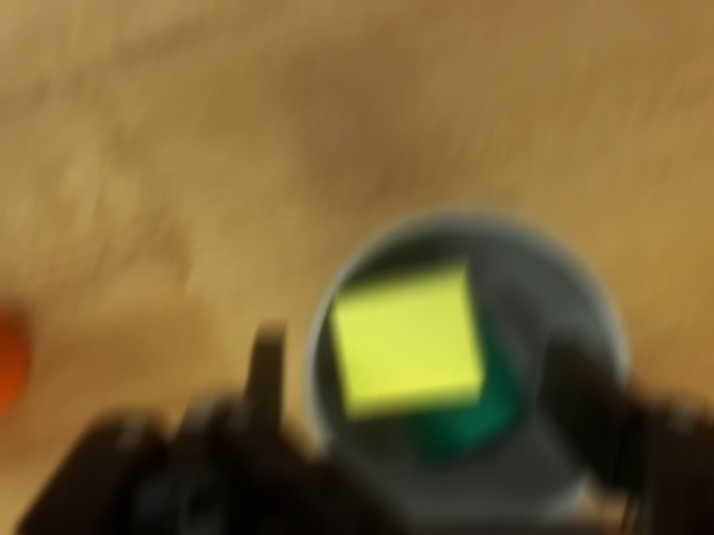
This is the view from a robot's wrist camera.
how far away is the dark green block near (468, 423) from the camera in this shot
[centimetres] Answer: ~20.9 cm.
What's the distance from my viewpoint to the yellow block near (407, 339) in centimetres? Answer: ~16.1 cm.
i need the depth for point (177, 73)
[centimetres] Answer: ~23.4 cm.
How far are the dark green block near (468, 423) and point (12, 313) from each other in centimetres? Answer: ~15.8 cm.
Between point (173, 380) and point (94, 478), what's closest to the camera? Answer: Point (94, 478).
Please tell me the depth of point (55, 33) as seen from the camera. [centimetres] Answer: ~23.0 cm.
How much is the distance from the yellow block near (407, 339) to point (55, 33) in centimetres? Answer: ~16.8 cm.
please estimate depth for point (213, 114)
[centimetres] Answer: ~23.5 cm.
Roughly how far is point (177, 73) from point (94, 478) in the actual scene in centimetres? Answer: ~17.1 cm.
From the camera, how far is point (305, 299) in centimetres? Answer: ~23.6 cm.
